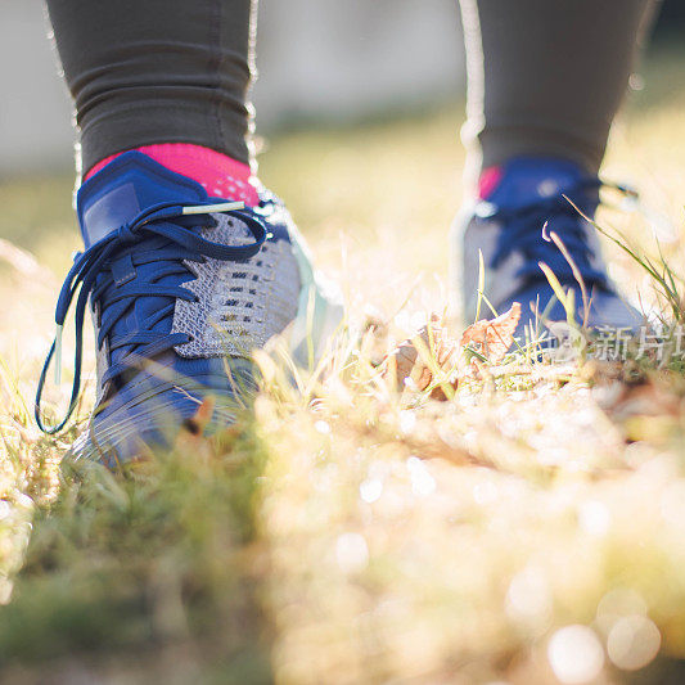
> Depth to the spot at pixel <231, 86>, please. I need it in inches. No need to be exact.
28 inches, roughly.
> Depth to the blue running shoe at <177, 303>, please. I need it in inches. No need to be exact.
25 inches, roughly.
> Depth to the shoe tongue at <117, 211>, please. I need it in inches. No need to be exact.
26 inches, roughly.
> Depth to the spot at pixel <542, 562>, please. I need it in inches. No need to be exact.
17 inches, roughly.
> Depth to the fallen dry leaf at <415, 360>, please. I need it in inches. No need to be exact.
25 inches, roughly.
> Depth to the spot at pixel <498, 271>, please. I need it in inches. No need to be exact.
29 inches, roughly.
